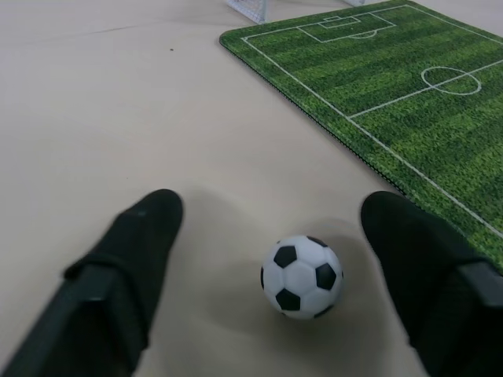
Not the length, the width: how wide is the soccer ball? Answer in m. Answer in a sentence.
For the soccer ball, the width is 0.021m.
